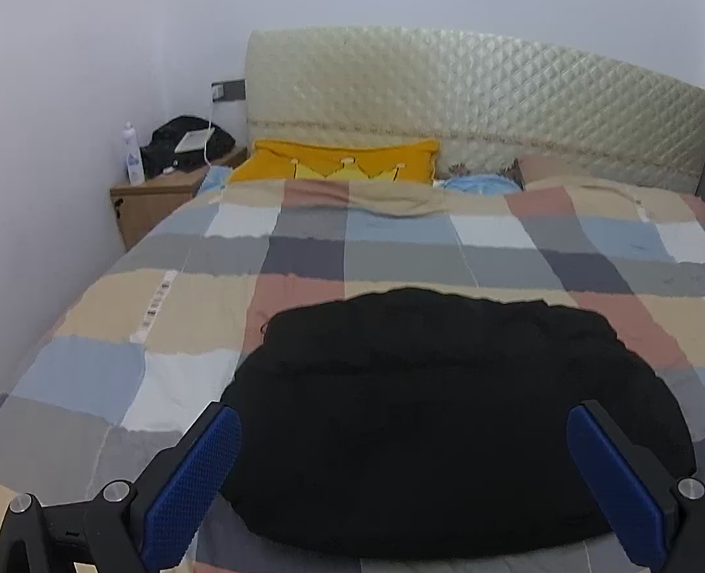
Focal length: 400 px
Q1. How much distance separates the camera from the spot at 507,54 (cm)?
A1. about 106.0 centimetres

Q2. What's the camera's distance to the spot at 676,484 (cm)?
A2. about 5.5 centimetres

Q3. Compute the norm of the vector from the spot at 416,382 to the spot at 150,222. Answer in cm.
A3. about 126.9 centimetres

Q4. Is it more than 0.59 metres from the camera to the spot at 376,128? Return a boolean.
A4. true

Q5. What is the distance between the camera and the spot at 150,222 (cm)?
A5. about 129.9 centimetres

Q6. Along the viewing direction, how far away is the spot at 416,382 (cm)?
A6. about 36.4 centimetres

